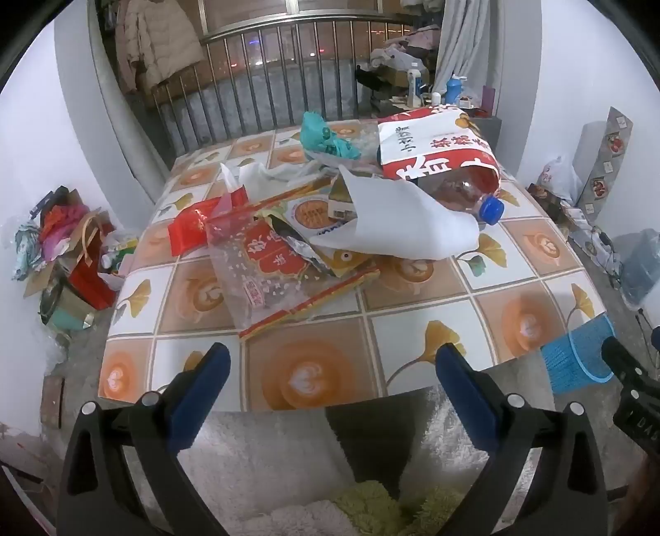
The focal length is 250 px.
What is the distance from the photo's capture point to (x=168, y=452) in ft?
0.140

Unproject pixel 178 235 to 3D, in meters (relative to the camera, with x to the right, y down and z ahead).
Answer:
(-0.172, -0.048, 0.249)

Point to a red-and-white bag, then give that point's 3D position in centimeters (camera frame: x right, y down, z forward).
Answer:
[433, 144], at (11.0, -14.0, 22.5)

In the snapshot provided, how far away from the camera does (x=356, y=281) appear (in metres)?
0.205

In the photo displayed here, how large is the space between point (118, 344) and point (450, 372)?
29.2cm

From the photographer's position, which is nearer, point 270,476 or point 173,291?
point 270,476

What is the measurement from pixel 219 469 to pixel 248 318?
0.143 metres

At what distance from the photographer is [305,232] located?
0.198m

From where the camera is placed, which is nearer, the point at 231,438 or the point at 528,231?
the point at 231,438

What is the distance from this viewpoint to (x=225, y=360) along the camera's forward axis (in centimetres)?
10.0

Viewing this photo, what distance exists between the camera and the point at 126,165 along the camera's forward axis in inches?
35.64

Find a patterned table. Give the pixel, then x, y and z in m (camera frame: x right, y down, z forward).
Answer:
[413,313], at (0.067, 0.029, 0.193)

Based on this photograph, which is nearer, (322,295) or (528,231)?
(322,295)

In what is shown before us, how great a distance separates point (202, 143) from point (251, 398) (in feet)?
8.198

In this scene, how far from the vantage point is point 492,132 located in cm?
89.7

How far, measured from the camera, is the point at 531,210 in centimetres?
26.4

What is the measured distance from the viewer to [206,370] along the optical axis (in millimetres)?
84

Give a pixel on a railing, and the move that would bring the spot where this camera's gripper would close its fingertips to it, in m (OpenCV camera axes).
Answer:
[289,83], offset (-0.343, -1.693, 1.545)

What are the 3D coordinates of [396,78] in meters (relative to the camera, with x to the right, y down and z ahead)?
(0.406, -1.209, 1.146)

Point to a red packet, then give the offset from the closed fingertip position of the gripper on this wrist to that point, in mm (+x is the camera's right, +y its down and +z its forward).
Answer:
(190, 229), offset (-158, -89, 124)

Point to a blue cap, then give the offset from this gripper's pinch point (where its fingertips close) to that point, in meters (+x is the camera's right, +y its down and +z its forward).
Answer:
[491,208], offset (0.164, -0.104, 0.081)

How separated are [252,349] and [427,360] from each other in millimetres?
133

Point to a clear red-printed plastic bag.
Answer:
[264,272]
